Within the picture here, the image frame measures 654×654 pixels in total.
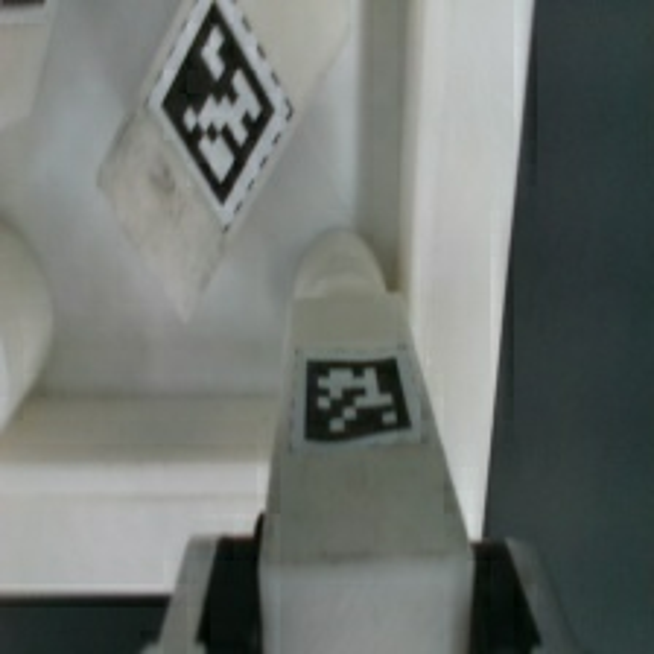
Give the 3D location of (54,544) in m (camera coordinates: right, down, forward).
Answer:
(-0.090, 0.041, 0.150)

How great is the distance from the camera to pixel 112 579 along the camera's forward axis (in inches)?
6.04

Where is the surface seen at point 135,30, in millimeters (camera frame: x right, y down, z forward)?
(-60, -50, 141)

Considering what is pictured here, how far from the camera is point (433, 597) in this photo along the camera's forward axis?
0.216ft

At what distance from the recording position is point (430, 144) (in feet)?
0.408

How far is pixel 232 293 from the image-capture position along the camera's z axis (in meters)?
0.160

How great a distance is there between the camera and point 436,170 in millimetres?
126

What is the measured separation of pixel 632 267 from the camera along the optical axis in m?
0.163

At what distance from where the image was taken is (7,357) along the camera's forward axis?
137 mm

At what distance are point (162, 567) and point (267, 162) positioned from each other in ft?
0.282

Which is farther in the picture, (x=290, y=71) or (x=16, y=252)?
(x=16, y=252)

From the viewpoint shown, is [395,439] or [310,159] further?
[310,159]

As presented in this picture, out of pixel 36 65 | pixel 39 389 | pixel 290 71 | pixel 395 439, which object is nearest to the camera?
pixel 395 439

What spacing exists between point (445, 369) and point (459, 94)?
0.147 feet

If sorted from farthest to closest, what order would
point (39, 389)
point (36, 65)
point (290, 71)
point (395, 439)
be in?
1. point (39, 389)
2. point (36, 65)
3. point (290, 71)
4. point (395, 439)

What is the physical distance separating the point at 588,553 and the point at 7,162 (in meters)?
0.229

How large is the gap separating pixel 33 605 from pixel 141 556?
74 mm

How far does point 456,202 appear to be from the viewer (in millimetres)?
128

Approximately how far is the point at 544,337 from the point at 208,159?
0.122 meters

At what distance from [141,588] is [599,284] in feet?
0.555

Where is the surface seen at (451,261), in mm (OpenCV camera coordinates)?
(34, -10, 131)

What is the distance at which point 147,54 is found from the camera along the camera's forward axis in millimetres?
142

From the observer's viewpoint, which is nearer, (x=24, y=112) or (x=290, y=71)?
(x=290, y=71)
